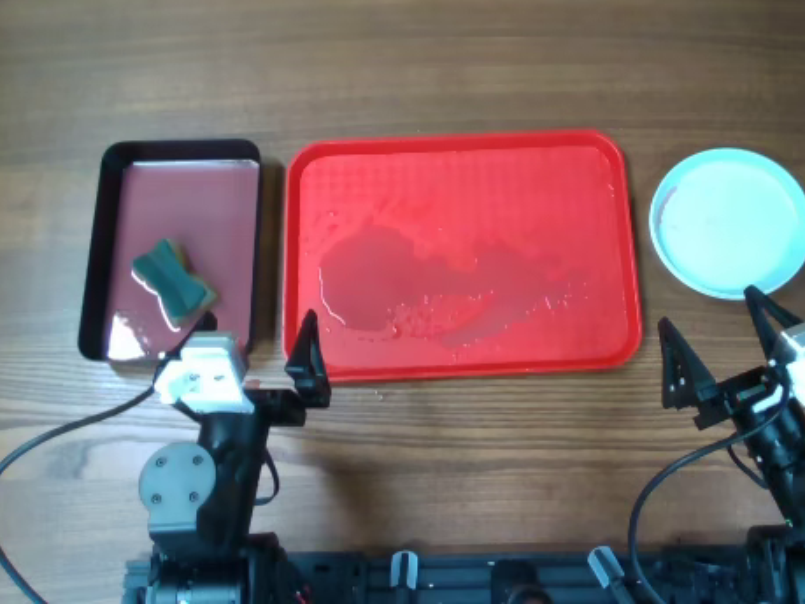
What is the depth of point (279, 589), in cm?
70.6
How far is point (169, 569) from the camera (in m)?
0.632
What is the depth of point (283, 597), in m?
0.716
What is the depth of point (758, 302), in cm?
74.3
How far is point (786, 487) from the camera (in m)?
0.664
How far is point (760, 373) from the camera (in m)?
0.679
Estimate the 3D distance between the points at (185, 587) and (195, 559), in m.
0.037
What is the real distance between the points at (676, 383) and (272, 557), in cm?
38.8
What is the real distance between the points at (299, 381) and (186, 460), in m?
0.134
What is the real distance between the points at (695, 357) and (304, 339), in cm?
34.2
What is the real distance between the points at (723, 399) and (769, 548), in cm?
13.0
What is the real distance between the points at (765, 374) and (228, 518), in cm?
46.0
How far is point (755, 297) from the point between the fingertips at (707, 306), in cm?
4.9
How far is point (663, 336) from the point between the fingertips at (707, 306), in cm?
5.4
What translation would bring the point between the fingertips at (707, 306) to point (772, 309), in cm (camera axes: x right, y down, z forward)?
5.7, 0.3, -0.6
